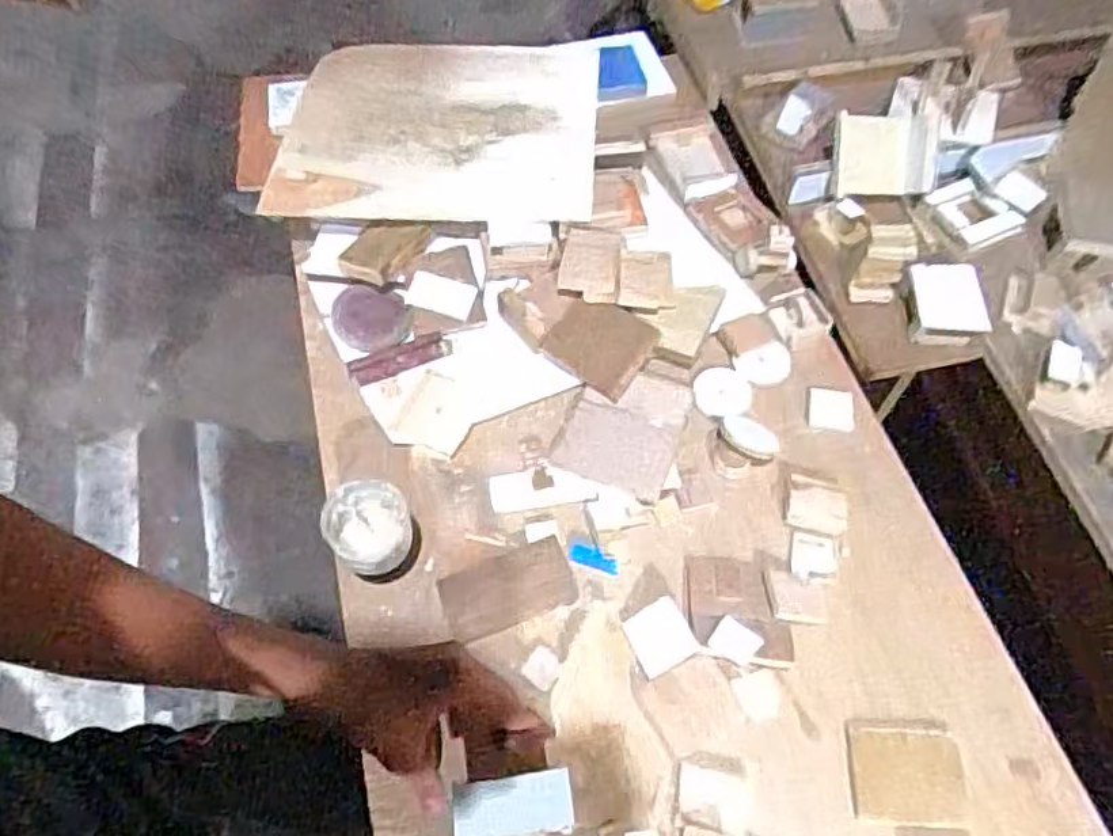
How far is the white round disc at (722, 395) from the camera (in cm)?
79.5
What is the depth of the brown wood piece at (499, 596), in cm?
69.0
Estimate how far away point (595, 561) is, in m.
0.701
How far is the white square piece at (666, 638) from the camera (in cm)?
65.5
